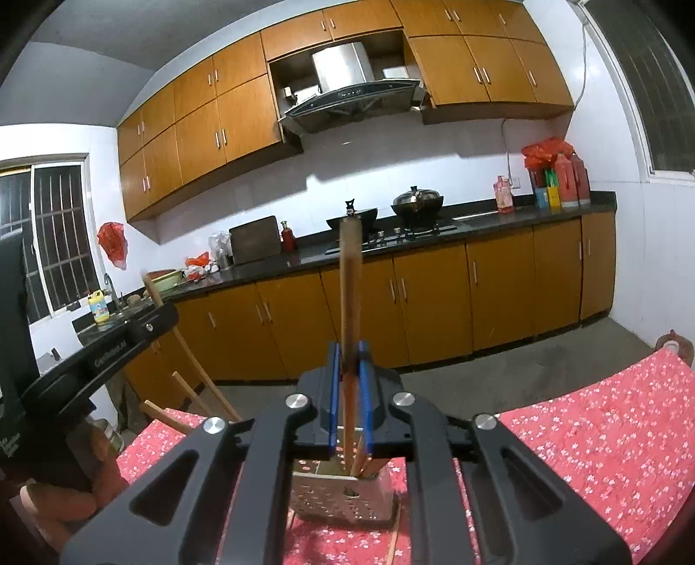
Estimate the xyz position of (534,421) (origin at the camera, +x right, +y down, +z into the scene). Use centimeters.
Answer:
(29.4, 21.5, 29.8)

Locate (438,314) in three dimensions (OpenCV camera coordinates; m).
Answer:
(0.487, 0.160, 1.346)

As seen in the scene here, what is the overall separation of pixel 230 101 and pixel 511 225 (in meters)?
1.860

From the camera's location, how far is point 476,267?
1.247 m

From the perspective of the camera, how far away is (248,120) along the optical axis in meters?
1.366

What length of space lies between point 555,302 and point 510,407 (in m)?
0.711

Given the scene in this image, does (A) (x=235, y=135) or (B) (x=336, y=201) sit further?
(B) (x=336, y=201)

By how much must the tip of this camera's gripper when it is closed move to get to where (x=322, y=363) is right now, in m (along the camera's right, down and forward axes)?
(-0.141, 0.433, 1.400)

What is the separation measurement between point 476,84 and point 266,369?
2222 mm

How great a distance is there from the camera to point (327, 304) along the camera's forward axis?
141.0cm

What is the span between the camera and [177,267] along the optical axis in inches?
85.19

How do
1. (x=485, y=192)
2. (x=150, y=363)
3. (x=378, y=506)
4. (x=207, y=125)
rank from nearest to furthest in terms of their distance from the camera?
1. (x=378, y=506)
2. (x=150, y=363)
3. (x=207, y=125)
4. (x=485, y=192)

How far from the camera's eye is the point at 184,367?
1.583m

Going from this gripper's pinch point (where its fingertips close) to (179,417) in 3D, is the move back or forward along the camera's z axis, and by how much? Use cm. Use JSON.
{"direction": "forward", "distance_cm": 35.5}

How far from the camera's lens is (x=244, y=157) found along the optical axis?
4.841 ft

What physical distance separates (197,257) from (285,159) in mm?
1086

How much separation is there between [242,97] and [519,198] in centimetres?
203.3

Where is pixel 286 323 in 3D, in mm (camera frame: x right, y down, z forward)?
(-339, 224, 1479)

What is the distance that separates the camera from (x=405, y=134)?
1614 mm

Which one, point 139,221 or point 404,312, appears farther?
point 139,221

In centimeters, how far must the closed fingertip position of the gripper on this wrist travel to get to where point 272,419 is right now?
6.5

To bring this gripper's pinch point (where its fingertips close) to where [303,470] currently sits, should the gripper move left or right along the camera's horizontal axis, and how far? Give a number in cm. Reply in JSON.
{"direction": "left", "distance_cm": 5.5}

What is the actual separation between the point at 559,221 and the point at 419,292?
0.926m

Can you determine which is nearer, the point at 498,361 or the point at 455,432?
the point at 455,432

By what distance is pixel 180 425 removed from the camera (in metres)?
0.162

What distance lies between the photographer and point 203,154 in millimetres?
1464

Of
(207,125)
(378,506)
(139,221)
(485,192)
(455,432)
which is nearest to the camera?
(455,432)
